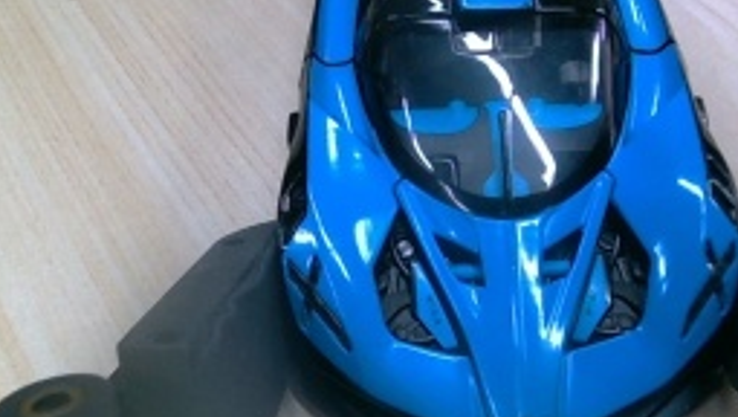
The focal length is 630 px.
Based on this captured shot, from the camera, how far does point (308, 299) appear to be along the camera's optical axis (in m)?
0.081

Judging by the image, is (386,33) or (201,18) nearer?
(386,33)

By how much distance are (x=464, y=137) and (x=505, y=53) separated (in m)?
0.013

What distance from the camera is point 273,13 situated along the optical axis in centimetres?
15.1

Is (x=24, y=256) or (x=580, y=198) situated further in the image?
(x=24, y=256)

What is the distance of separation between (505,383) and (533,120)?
0.114 feet

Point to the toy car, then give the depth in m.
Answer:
(507, 169), 0.081 m

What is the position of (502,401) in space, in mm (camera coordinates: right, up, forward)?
(16, -23, 72)

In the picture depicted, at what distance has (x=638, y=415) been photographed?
0.235 ft

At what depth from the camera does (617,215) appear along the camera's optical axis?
78 mm

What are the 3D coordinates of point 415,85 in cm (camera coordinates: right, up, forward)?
(0.7, 1.7, 8.7)

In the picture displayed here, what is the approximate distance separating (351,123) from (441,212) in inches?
0.74

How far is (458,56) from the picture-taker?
3.41 inches

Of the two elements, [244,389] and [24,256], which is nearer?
[244,389]

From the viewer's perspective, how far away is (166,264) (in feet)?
0.390

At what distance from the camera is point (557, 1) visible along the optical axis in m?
0.086

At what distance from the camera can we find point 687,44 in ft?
0.432
